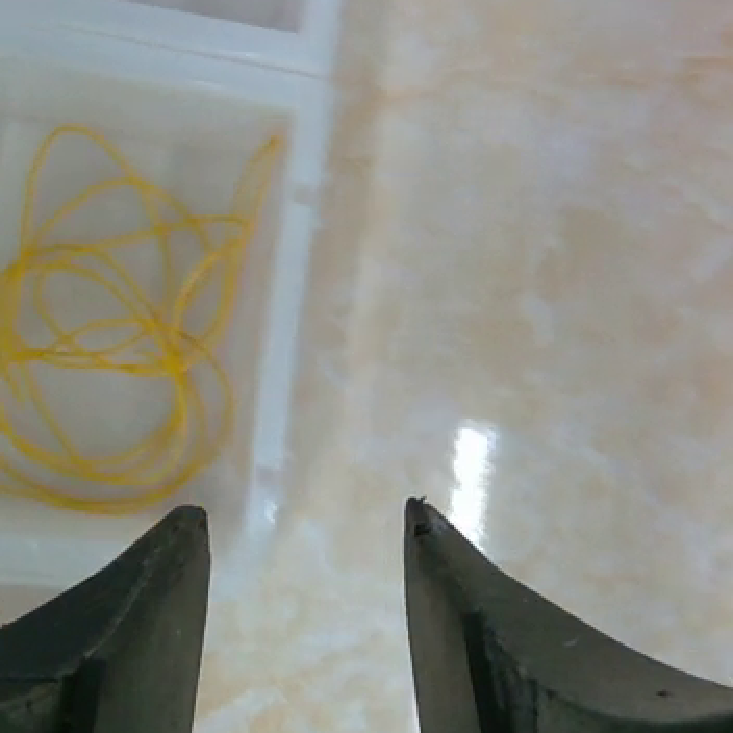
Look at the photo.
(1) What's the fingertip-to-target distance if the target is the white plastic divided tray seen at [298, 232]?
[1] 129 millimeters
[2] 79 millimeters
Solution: [1]
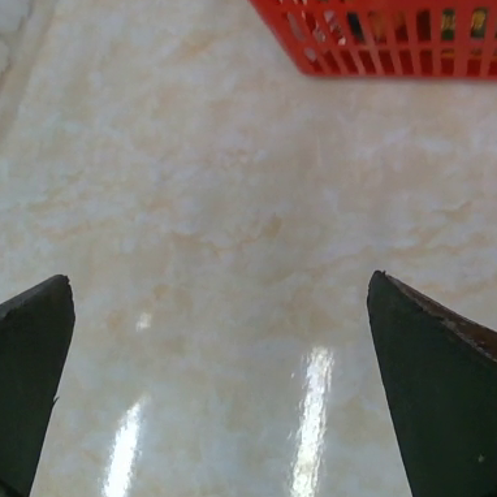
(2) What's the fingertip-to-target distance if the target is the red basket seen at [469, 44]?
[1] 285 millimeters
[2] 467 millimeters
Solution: [1]
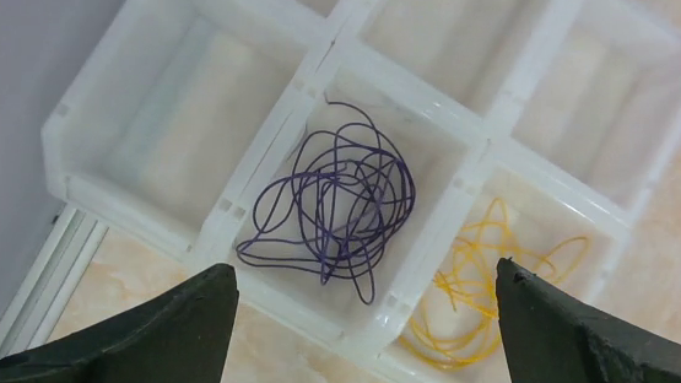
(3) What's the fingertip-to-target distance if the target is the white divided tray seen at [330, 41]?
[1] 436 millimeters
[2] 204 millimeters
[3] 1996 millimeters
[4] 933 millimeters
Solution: [2]
